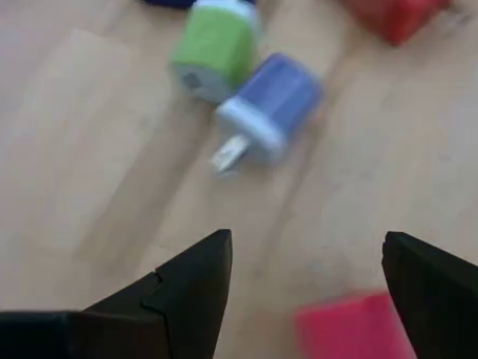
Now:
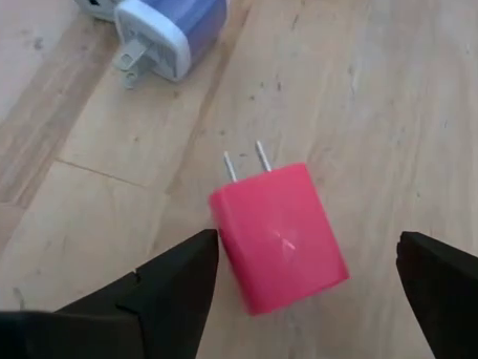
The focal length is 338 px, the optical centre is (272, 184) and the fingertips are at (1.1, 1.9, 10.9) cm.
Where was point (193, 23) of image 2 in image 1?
[291, 121]
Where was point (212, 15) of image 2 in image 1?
[308, 107]
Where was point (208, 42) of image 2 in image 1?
[300, 128]
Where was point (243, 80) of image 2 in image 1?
[331, 164]
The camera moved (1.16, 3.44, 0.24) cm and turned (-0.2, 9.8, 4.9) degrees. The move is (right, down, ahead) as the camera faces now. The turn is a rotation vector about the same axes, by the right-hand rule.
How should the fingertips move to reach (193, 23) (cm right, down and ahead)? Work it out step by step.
Same point in image 1: (291, 121)
Lens distortion: small
Corrected for the turn = (291, 121) rotated by (0.2, -9.8, -4.9) degrees = (227, 120)
Shift in y = 120 - 23 = 97 px
Pixels from centre = 120 - 184 = -64 px
Depth = (focal length × move down - pixels from centre × move ahead) / shift = (338 × 3.44 - (-64) × 0.24) / 97 = (1162.72 - (-15.36)) / 97 = 1178.08 / 97 = 12.1 cm
Right of the camera = (x - centre x) × depth / focal length = (193 - 272) × 12.1 / 338 = -2.8 cm
Down from the camera = (y - centre y) × depth / focal length = (23 - 184) × 12.1 / 338 = -5.8 cm
From the fingertips = (right, down, depth) - fingertips = (-2.8, -5.8, 12.1) - (1.1, 1.9, 10.9) = (-3.9, -7.7, 1.2) cm
Between the fingers? no
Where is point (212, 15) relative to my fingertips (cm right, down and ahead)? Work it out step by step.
Same point in image 1: (308, 107)
Lens distortion: small
Corrected for the turn = (308, 107) rotated by (0.2, -9.8, -4.9) degrees = (243, 106)
Shift in y = 106 - 15 = 91 px
Pixels from centre = 106 - 184 = -78 px
Depth = (focal length × move down - pixels from centre × move ahead) / shift = (338 × 3.44 - (-78) × 0.24) / 91 = (1162.72 - (-18.72)) / 91 = 1181.44 / 91 = 13.0 cm
Right of the camera = (x - centre x) × depth / focal length = (212 - 272) × 13.0 / 338 = -2.3 cm
Down from the camera = (y - centre y) × depth / focal length = (15 - 184) × 13.0 / 338 = -6.5 cm
From the fingertips = (right, down, depth) - fingertips = (-2.3, -6.5, 13.0) - (1.1, 1.9, 10.9) = (-3.4, -8.4, 2.1) cm
Between the fingers? no
